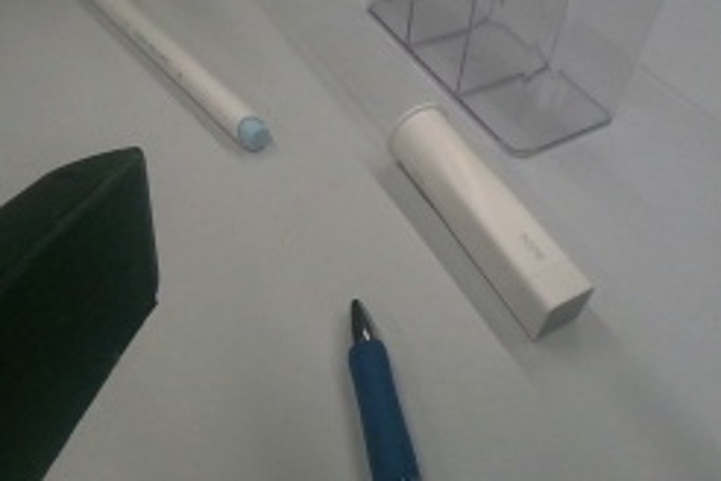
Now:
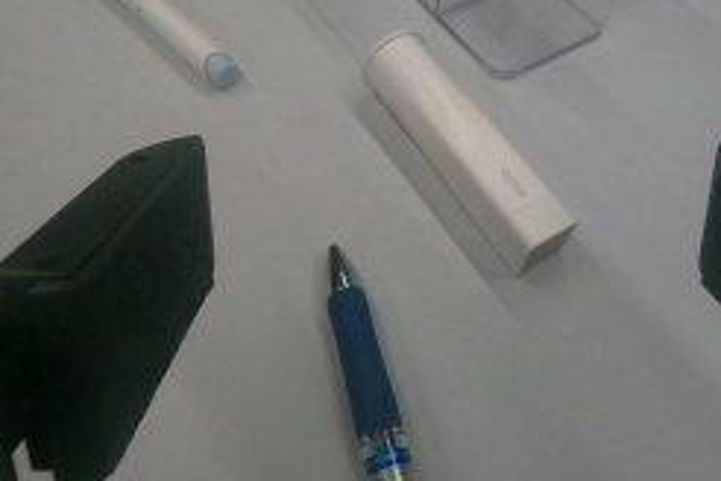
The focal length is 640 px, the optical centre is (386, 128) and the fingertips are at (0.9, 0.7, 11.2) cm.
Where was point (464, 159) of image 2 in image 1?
[484, 223]
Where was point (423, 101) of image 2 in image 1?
[446, 168]
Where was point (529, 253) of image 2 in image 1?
[546, 316]
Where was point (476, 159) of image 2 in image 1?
[496, 223]
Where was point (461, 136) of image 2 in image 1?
[481, 201]
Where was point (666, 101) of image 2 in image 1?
[674, 185]
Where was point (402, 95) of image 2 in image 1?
[425, 162]
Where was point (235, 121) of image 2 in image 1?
[265, 182]
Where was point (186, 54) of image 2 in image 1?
[221, 118]
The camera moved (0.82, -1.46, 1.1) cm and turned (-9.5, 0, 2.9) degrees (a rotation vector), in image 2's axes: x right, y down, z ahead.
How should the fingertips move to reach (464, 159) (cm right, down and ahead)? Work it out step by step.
Same point in image 1: (484, 223)
Lens distortion: small
Without the rotation = (484, 223) rotated by (9.5, 0, -2.9) degrees = (485, 111)
Shift in y = 111 - 159 = -48 px
Pixels from centre = 111 - 128 = -17 px
Depth = (focal length * move down - pixels from centre * move ahead) / shift = (640 * (-1.46) - (-17) * 1.1) / (-48) = (-934.4 - (-18.7)) / (-48) = -915.7 / (-48) = 19.1 cm
Right of the camera = (x - centre x) * depth / focal length = (464 - 386) * 19.1 / 640 = 2.3 cm
Down from the camera = (y - centre y) * depth / focal length = (159 - 128) * 19.1 / 640 = 0.9 cm
Offset = (right, down, depth) - fingertips = (2.3, 0.9, 19.1) - (0.9, 0.7, 11.2) = (1.4, 0.2, 7.9) cm
Is that point where the fingertips would close? no
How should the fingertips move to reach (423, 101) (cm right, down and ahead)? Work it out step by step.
Same point in image 1: (446, 168)
Lens distortion: small
Without the rotation = (446, 168) rotated by (9.5, 0, -2.9) degrees = (445, 59)
Shift in y = 59 - 101 = -42 px
Pixels from centre = 59 - 128 = -69 px
Depth = (focal length * move down - pixels from centre * move ahead) / shift = (640 * (-1.46) - (-69) * 1.1) / (-42) = (-934.4 - (-75.9)) / (-42) = -858.5 / (-42) = 20.4 cm
Right of the camera = (x - centre x) * depth / focal length = (423 - 386) * 20.4 / 640 = 1.2 cm
Down from the camera = (y - centre y) * depth / focal length = (101 - 128) * 20.4 / 640 = -0.9 cm
Offset = (right, down, depth) - fingertips = (1.2, -0.9, 20.4) - (0.9, 0.7, 11.2) = (0.3, -1.6, 9.2) cm
Is that point where the fingertips would close? no
